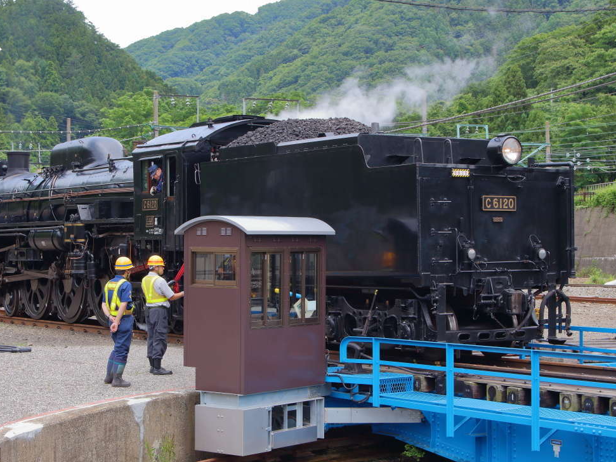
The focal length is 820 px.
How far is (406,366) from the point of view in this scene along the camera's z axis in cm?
830

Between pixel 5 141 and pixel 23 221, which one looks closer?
pixel 23 221

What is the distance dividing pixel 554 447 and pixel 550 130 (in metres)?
44.6

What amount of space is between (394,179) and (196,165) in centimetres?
452

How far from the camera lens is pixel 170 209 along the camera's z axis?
43.9ft

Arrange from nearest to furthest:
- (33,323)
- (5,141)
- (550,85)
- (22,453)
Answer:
1. (22,453)
2. (33,323)
3. (550,85)
4. (5,141)

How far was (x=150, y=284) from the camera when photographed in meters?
10.5

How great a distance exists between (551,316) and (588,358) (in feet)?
4.49

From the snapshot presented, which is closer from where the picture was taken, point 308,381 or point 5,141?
point 308,381

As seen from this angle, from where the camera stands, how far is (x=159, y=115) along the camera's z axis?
66.0m

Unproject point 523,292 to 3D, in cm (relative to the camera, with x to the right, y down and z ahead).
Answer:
(259, 74, 987)

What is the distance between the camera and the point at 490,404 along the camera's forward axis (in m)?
8.05

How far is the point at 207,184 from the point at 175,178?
1173mm

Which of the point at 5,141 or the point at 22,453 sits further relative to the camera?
the point at 5,141

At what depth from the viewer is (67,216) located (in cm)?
1741

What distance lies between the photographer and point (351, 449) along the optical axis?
9.64 meters

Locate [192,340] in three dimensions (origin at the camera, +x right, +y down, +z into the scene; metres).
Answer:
(-1.24, 1.17, 8.70)

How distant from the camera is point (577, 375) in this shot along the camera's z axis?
9013 millimetres

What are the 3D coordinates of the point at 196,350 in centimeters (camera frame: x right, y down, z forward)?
(-119, 127, 865)

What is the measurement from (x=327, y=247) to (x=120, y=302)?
262 cm

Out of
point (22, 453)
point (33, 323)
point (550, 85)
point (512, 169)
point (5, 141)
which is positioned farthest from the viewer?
point (5, 141)

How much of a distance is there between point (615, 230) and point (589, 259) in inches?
73.7

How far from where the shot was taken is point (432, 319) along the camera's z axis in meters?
9.53
